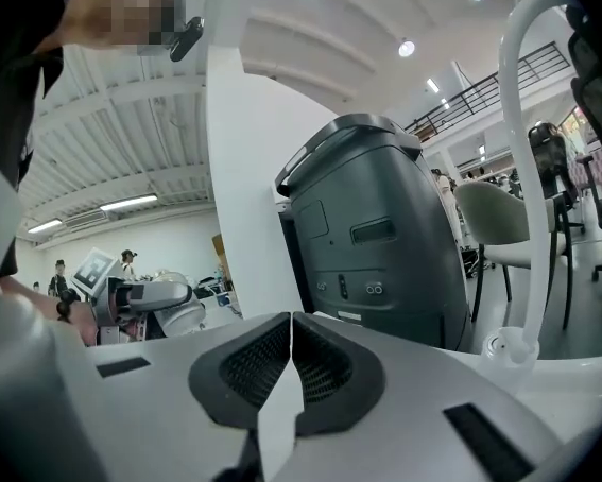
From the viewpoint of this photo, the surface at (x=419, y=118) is 146.1 inches away.
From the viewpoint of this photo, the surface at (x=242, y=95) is 26.3 inches away.
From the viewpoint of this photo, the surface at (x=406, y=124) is 168.5 inches away.
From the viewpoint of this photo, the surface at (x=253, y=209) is 24.5 inches away.
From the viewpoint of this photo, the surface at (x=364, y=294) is 17.5 inches away.
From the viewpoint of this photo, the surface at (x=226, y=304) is 32.4 inches away.
